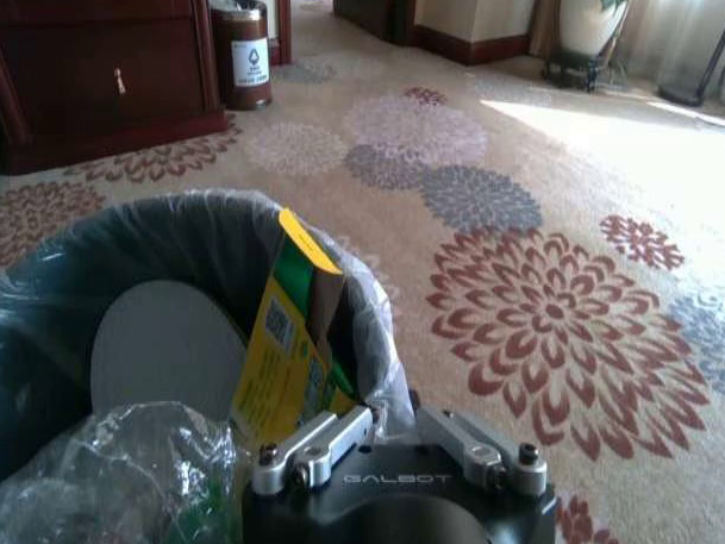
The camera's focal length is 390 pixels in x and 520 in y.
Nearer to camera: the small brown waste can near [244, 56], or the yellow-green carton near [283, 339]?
yellow-green carton
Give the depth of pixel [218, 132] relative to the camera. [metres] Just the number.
1.338
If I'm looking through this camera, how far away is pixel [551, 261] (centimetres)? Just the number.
97.8
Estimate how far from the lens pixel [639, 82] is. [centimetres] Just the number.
230.1
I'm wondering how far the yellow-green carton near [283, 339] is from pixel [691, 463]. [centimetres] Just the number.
74.8
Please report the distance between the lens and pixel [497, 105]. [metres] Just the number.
1.778
